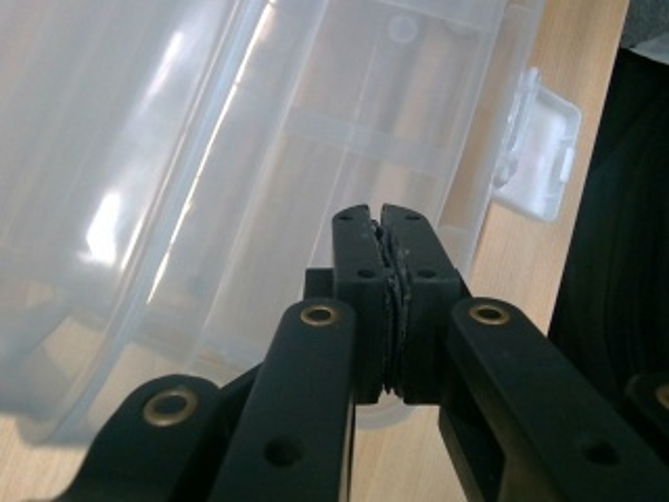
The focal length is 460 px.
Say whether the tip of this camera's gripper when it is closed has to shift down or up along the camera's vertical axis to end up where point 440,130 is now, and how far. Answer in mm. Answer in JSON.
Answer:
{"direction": "up", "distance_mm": 81}

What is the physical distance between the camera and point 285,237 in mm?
316

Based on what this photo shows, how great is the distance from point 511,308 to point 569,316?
303 mm

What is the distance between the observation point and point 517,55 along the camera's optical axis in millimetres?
231

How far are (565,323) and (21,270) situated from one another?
40.1 centimetres

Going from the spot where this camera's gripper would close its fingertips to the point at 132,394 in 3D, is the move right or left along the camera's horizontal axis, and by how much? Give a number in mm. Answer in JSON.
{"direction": "left", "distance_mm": 35}

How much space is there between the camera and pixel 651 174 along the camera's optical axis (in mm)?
316

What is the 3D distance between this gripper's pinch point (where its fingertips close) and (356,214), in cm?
2.7

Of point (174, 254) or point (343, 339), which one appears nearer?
point (343, 339)

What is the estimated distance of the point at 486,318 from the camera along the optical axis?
78mm

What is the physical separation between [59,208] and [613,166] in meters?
0.416

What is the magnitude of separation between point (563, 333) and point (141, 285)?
0.314 m

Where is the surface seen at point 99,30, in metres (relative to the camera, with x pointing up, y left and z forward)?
(0.166, 0.176, 0.341)

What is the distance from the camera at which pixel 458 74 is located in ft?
1.080

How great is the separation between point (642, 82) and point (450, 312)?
16.58 inches

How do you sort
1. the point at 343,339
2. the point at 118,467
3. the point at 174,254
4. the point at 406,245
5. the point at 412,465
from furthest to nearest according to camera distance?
the point at 174,254 → the point at 412,465 → the point at 406,245 → the point at 343,339 → the point at 118,467

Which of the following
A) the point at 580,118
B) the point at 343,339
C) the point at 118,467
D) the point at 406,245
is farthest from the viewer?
the point at 580,118

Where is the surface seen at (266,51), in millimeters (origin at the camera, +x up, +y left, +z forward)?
(150, 51, 341)

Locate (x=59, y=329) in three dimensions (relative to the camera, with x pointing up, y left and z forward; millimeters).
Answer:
(-54, 190, 316)

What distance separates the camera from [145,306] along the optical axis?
315mm

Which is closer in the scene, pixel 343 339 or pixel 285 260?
pixel 343 339

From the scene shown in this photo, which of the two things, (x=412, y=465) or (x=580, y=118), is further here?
(x=412, y=465)

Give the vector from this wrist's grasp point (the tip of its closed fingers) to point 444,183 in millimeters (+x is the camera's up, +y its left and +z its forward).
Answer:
(43, -70, 209)

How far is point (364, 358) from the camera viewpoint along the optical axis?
0.287 ft

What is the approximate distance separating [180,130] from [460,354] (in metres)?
0.311

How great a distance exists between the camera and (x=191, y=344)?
12.16 inches

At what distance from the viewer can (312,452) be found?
0.051m
